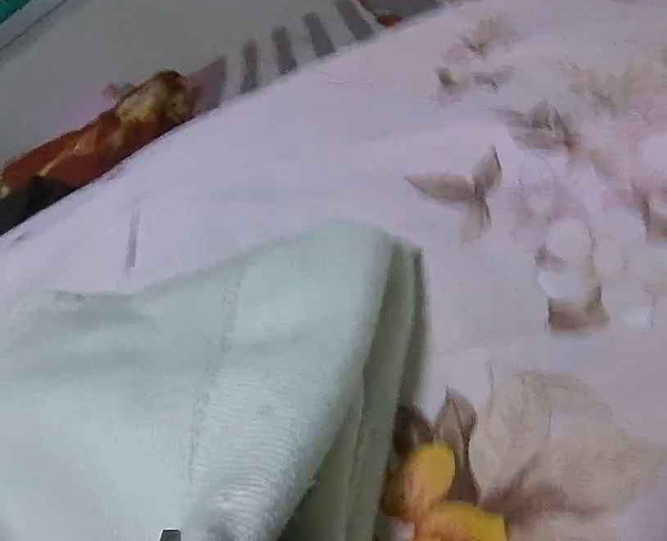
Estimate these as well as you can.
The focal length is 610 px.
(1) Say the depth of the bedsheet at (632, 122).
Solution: 26.2 cm
